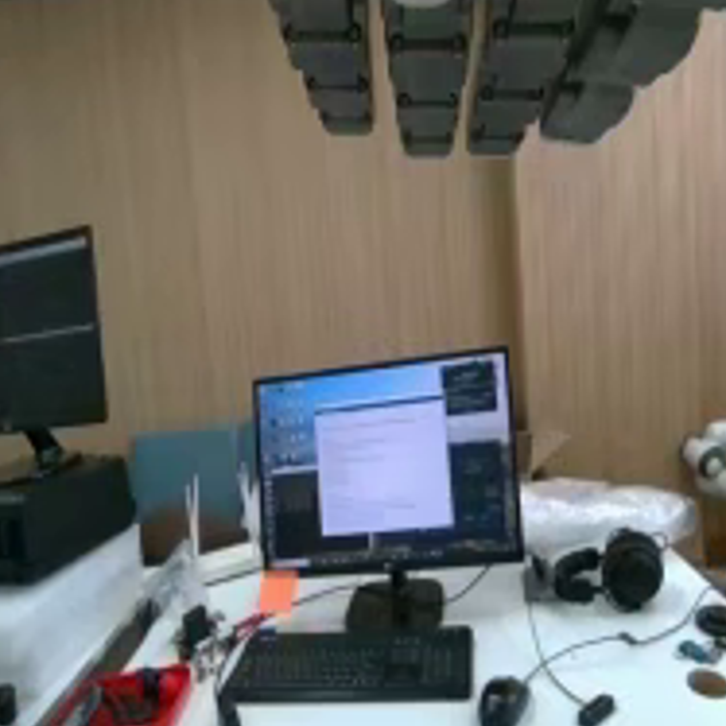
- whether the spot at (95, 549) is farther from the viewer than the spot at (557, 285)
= nope
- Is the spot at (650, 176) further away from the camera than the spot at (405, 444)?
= yep
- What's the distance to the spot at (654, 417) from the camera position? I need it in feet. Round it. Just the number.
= 8
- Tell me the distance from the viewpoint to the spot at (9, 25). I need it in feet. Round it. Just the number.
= 9
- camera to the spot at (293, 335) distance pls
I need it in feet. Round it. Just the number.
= 9
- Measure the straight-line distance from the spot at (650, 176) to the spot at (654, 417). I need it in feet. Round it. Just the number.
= 3
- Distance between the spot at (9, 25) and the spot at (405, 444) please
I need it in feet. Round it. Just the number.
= 10
